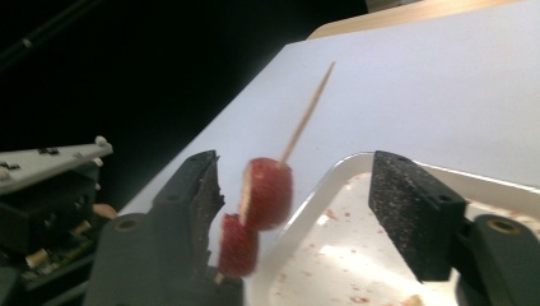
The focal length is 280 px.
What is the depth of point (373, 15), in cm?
49.1
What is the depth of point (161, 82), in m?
1.02
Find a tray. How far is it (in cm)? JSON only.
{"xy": [333, 264], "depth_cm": 19.1}
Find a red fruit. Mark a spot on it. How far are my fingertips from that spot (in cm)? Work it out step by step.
Where the fingertips would meet: pixel (291, 174), depth ≈ 11.2 cm
Red fruit: pixel (266, 188), depth ≈ 10.7 cm
Forward = object depth - fingertip depth = 10.7 - 11.2 = -0.5 cm
Right of the fingertips ≈ -1.0 cm
Down from the fingertips ≈ 0.5 cm
Distance = √(forward² + right² + down²) = √((-0.5)² + (-1.0)² + 0.5²) = 1.2 cm
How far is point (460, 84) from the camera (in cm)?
24.3
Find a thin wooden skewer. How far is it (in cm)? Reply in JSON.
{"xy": [308, 112], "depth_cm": 34.9}
